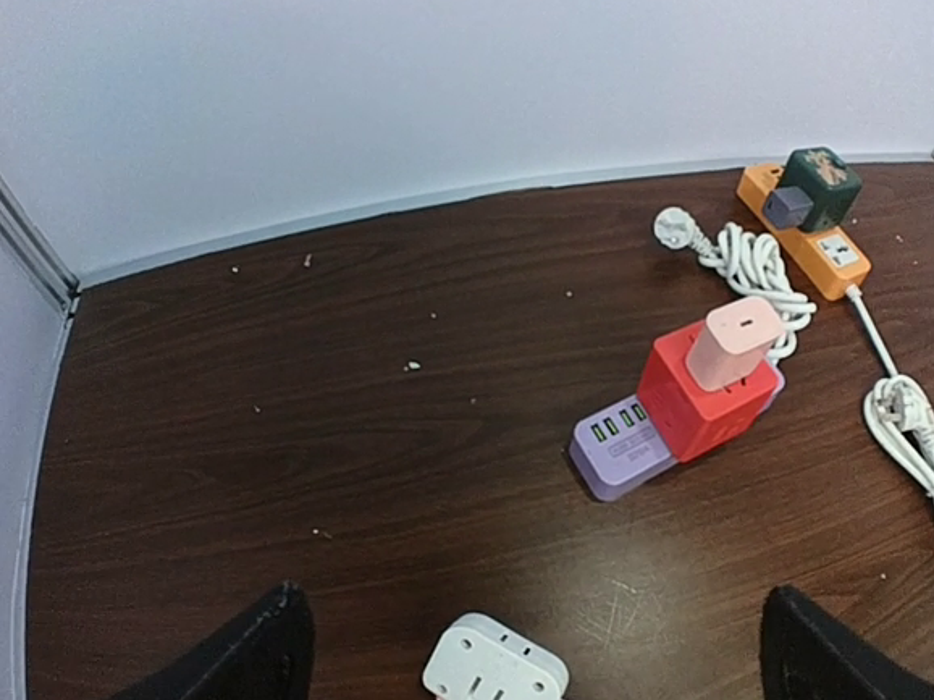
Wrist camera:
forward gap from the gripper tips along the approach axis to the purple power strip @ [619, 453]: 0.213 metres
TCP line-up move for the white adapter @ [482, 668]: left by 0.025 metres and down by 0.151 metres
end effector lateral offset to the purple power strip @ [619, 453]: right by 0.052 metres
